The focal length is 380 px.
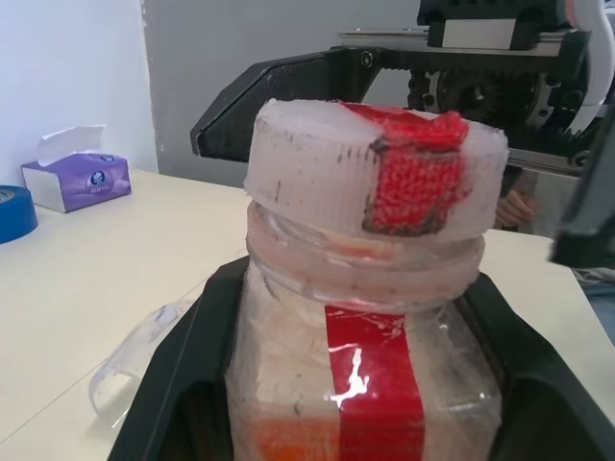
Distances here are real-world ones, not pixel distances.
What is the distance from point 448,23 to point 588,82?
4.2 cm

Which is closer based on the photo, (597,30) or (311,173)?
(311,173)

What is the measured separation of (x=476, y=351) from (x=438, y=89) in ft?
0.303

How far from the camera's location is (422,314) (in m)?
0.064

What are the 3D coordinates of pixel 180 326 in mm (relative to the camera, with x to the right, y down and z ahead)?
(-23, 17, 67)

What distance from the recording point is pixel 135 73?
76.7 cm

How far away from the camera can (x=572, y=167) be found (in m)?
0.109

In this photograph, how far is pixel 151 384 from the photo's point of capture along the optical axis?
6.0cm

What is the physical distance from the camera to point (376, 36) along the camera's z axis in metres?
0.116

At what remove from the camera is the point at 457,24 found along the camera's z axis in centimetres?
11.1

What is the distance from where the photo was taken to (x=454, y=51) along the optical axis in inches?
4.49

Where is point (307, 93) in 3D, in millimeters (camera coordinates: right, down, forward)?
(0, -38, 104)

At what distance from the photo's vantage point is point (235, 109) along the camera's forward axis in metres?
0.083

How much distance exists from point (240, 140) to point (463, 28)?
76 millimetres

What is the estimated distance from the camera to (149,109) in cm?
81.9

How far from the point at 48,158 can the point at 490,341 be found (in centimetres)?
67.7

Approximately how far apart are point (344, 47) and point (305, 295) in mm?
83

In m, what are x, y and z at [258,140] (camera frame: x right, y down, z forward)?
(-0.008, -0.015, 0.063)

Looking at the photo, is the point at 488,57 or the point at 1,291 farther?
the point at 1,291

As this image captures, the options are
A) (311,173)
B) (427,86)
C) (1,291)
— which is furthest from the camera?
(1,291)

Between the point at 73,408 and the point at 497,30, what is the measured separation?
1.021ft

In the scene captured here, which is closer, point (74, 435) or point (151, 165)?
point (74, 435)

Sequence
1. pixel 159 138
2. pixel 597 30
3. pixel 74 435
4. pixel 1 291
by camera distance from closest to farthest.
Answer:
pixel 597 30, pixel 74 435, pixel 1 291, pixel 159 138
